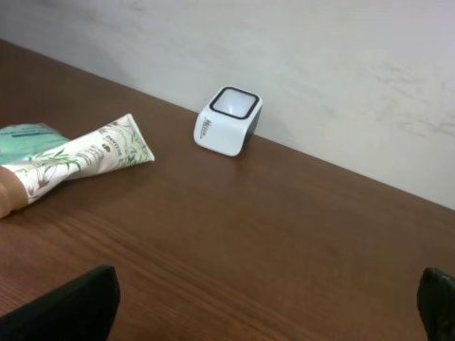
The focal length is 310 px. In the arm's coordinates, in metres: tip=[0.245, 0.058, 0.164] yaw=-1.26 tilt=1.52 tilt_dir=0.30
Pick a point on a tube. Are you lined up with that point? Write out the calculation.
Tube: at (72, 156)
Spot straight below the gripper: below the image
Error right in the image ≈ -0.203 m
Error up in the image ≈ 0.252 m
Image right, in the arm's axes = (cos(yaw), sin(yaw)) = (cos(-1.26), sin(-1.26)) = (0.306, -0.952)
Image up, in the arm's axes = (-sin(yaw), cos(yaw)) = (0.952, 0.306)
Move = error right * image right + error up * image up = -0.203 * (0.306, -0.952) + 0.252 * (0.952, 0.306) = (0.178, 0.270) m
Goal = tip + move = (0.245, 0.058) + (0.178, 0.270) = (0.423, 0.328) m
Distance to move = sqrt(0.178^2 + 0.270^2) = 0.323 m
Lined up (within 0.02 m)? 0.323 >= 0.02, so no
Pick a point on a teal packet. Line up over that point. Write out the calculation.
Teal packet: at (9, 145)
Spot straight below the gripper: below the image
Error right in the image ≈ -0.277 m
Error up in the image ≈ 0.257 m
Image right, in the arm's axes = (cos(yaw), sin(yaw)) = (cos(-1.26), sin(-1.26)) = (0.306, -0.952)
Image up, in the arm's axes = (-sin(yaw), cos(yaw)) = (0.952, 0.306)
Move = error right * image right + error up * image up = -0.277 * (0.306, -0.952) + 0.257 * (0.952, 0.306) = (0.160, 0.342) m
Goal = tip + move = (0.245, 0.058) + (0.160, 0.342) = (0.405, 0.400) m
Distance to move = sqrt(0.160^2 + 0.342^2) = 0.378 m
Lined up to begin with (within 0.02 m)? 0.378 >= 0.02, so no
